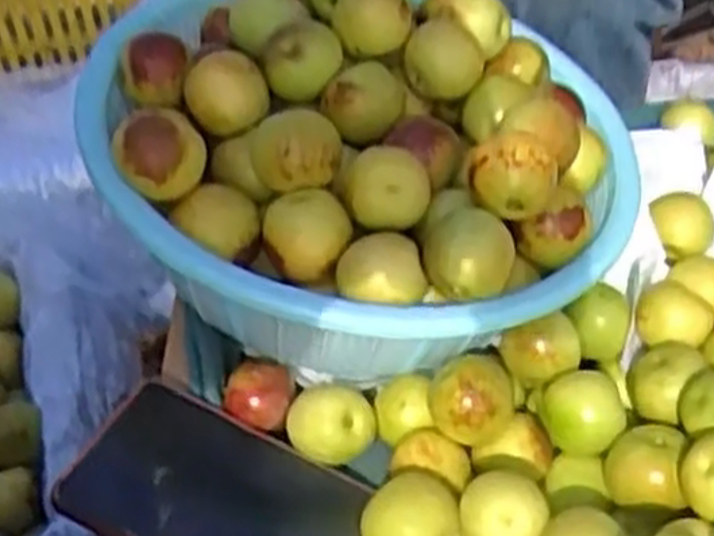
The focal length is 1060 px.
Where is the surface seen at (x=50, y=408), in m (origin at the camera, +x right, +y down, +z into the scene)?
(-0.189, 0.087, 0.671)

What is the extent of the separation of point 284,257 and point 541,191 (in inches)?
4.53

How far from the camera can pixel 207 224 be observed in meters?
0.453

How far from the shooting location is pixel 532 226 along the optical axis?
0.477m

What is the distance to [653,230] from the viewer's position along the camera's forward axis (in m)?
0.537

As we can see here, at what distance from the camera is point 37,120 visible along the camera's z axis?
76.0 cm

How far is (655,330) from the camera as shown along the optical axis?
0.493 meters

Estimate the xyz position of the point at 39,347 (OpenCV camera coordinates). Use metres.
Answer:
(-0.203, 0.051, 0.696)

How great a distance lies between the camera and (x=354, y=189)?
457mm

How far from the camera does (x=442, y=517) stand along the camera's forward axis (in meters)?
0.436

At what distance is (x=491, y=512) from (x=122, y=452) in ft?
0.549

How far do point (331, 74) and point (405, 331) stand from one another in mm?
139

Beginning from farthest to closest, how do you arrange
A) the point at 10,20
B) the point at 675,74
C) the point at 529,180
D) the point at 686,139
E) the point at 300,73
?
the point at 10,20 > the point at 675,74 > the point at 686,139 > the point at 300,73 > the point at 529,180

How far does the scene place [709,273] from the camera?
51.8 centimetres

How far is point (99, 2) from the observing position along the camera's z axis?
106.6 centimetres

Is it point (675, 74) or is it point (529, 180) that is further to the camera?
point (675, 74)

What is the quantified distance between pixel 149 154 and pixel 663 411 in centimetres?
25.1

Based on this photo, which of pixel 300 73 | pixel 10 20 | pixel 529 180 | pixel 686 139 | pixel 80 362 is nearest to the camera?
pixel 529 180

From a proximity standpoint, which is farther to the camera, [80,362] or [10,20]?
[10,20]

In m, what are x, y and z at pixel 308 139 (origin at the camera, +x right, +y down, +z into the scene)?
(-0.021, -0.056, 0.464)

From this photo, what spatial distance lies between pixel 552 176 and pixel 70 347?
355mm

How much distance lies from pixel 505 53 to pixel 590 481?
0.231 m

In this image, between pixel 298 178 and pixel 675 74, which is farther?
pixel 675 74
